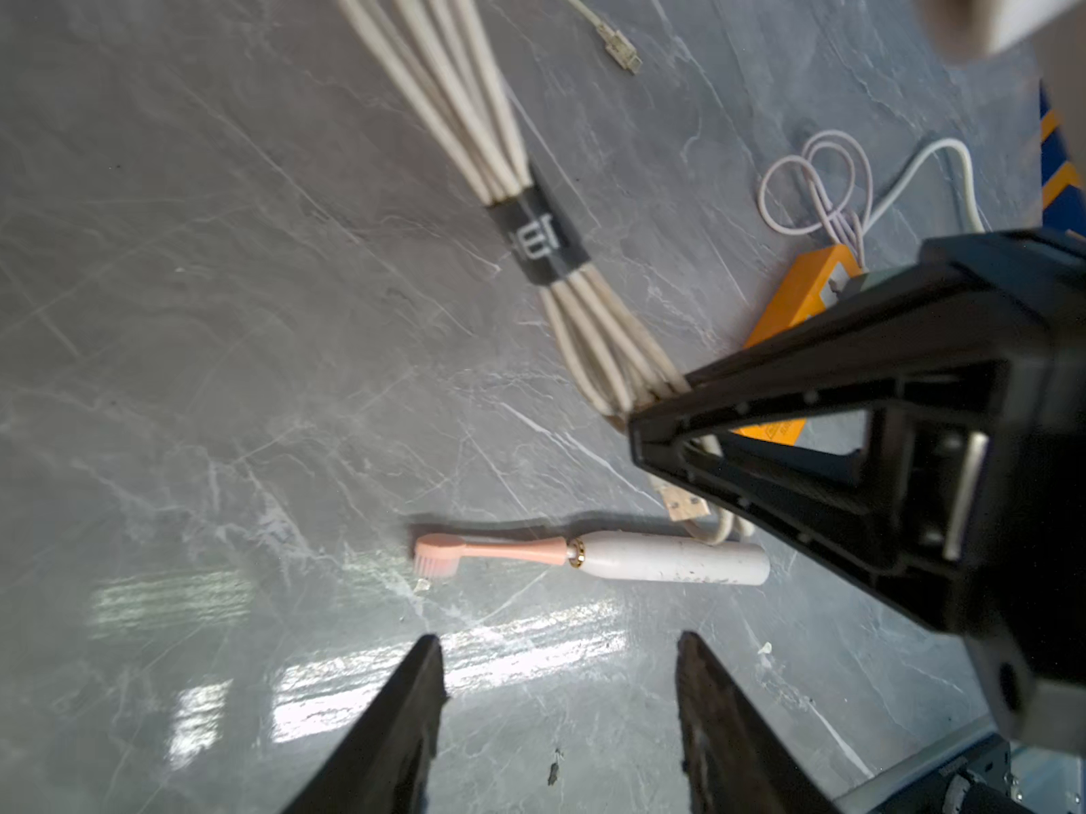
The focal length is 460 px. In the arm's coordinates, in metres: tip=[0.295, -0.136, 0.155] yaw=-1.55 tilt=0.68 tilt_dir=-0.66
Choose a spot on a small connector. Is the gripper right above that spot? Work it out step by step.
Small connector: pixel (619, 46)
Going straight down, the gripper lands at: (435, 530)
Error right in the picture ≈ 0.108 m
Error up in the picture ≈ 0.258 m
Picture right, in the arm's axes = (cos(yaw), sin(yaw)) = (cos(-1.55), sin(-1.55)) = (0.021, -1.000)
Picture up, in the arm's axes = (-sin(yaw), cos(yaw)) = (1.000, 0.021)
Move = error right × picture right + error up × picture up = 0.108 × (0.021, -1.000) + 0.258 × (1.000, 0.021) = (0.260, -0.103) m
Target = tip + move = (0.295, -0.136) + (0.260, -0.103) = (0.555, -0.239) m
Distance to move = √(0.260² + (-0.103)²) = 0.280 m
Lined up (within 0.02 m)? 0.280 ≥ 0.02, so no
